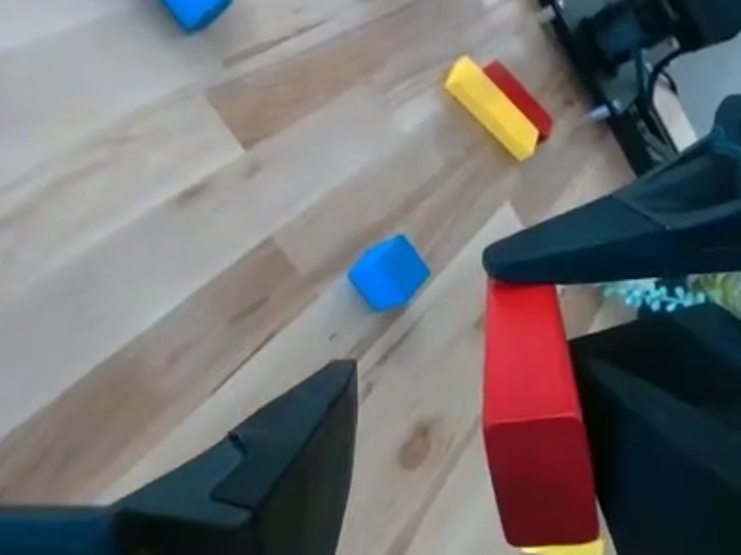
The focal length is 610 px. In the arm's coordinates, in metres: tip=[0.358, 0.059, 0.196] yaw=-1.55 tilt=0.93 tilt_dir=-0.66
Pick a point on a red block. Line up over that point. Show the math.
Red block: pixel (535, 431)
Going straight down, the gripper lands at: (476, 392)
Offset right in the picture: about -0.007 m (as if seen from straight overhead; perspective puts the point's pixel right of the landing spot)
Offset up in the picture: about -0.009 m
Picture right, in the arm's axes = (cos(yaw), sin(yaw)) = (cos(-1.55), sin(-1.55)) = (0.021, -1.000)
Picture up, in the arm's axes = (-sin(yaw), cos(yaw)) = (1.000, 0.021)
Move = offset right * picture right + offset up * picture up = -0.007 * (0.021, -1.000) + (-0.009) * (1.000, 0.021) = (-0.009, 0.007) m
Target = tip + move = (0.358, 0.059) + (-0.009, 0.007) = (0.349, 0.066) m
Length of the move = sqrt((-0.009)^2 + 0.007^2) = 0.011 m
Lined up before the move (within 0.02 m)? 0.011 < 0.02, so yes
